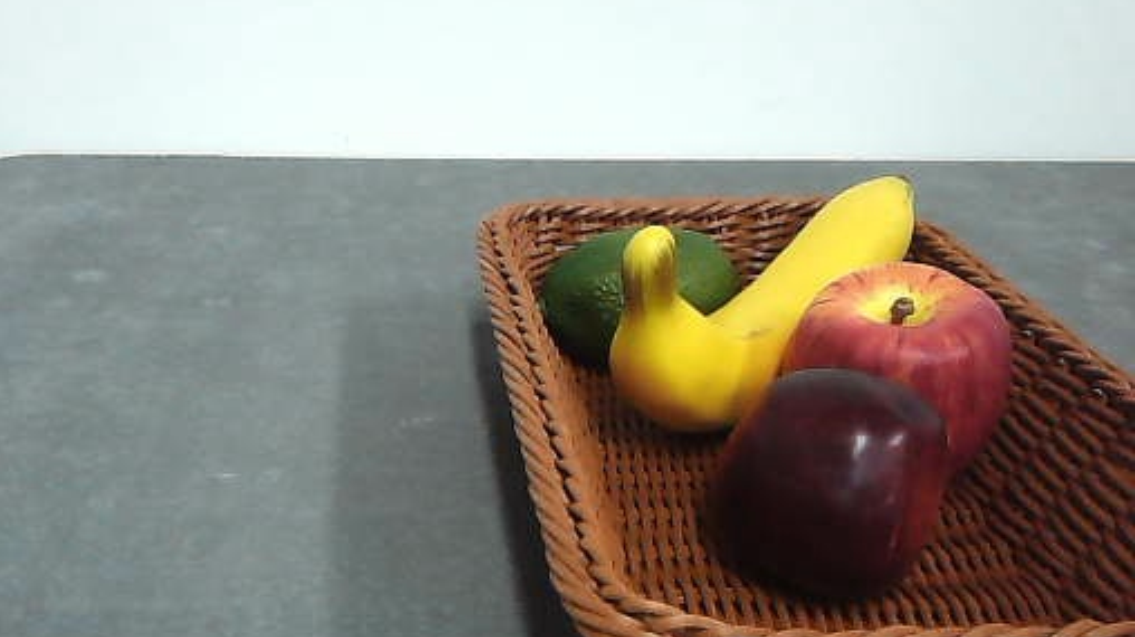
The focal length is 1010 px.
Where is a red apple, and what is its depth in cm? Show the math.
Location: (901, 345)
Edge pixels: (823, 293), (1004, 408)
Size in pixels = sqrt((1004 - 823)**2 + (408 - 293)**2) = 214 px
True size ~ 6.6 cm
Depth = focal length * true size / size in pixels = 1010 * 6.6 / 214 = 31.1 cm
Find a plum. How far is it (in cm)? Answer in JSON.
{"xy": [827, 479], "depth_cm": 27.8}
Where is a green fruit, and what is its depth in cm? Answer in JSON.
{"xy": [599, 287], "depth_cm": 39.9}
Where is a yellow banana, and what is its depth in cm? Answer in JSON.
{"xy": [756, 320], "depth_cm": 37.0}
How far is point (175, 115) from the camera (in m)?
0.676
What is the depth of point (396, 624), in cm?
30.6
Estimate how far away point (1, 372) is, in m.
0.431
